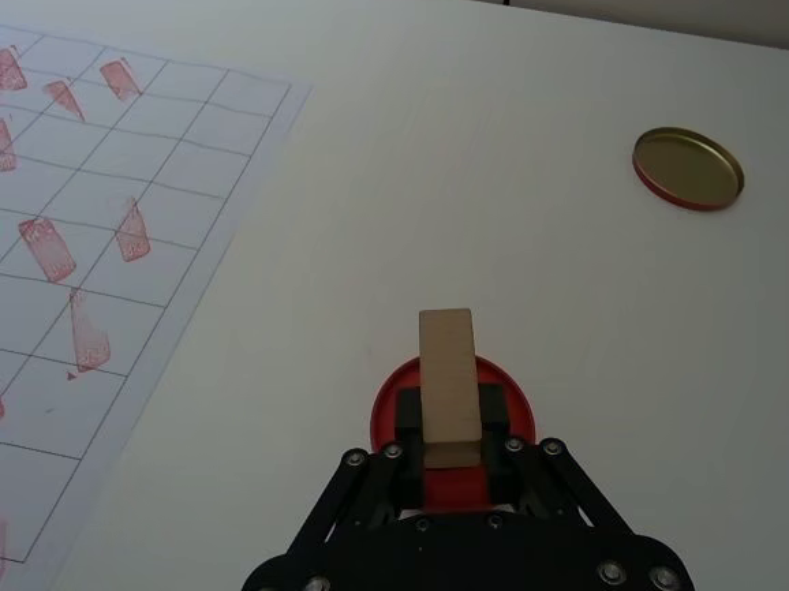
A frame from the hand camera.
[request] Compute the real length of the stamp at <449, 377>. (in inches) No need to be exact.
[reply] 2 in.
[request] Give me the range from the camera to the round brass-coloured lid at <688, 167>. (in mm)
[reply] 313 mm.
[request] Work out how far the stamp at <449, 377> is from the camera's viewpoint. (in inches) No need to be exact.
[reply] 7 in.
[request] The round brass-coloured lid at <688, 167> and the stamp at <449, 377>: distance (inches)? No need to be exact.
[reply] 9 in.
